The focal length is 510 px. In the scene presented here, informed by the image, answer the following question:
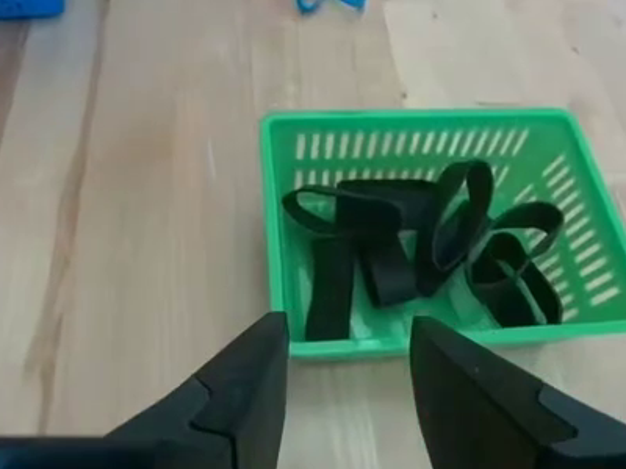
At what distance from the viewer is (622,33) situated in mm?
371

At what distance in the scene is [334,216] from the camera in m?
0.26

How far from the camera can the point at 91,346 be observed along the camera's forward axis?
22.7cm

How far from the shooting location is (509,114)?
0.796 ft

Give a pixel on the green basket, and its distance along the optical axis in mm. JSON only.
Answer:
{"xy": [523, 335], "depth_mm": 187}

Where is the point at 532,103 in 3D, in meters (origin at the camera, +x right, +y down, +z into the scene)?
(0.141, -0.084, 0.327)

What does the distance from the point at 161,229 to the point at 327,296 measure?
94 millimetres

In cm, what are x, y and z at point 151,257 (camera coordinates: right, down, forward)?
(-8.1, 1.1, 25.1)

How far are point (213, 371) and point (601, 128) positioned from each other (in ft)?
1.07

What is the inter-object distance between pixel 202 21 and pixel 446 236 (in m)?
0.22

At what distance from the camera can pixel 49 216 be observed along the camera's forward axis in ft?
0.84

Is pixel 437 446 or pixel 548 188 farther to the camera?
pixel 548 188

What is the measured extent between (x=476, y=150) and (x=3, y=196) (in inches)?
9.62

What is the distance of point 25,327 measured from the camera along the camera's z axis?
0.748 feet

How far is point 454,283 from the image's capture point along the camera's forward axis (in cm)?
25.2

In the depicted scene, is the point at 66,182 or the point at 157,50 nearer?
the point at 66,182

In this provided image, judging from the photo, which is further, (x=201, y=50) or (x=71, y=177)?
(x=201, y=50)

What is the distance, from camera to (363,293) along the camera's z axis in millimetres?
247
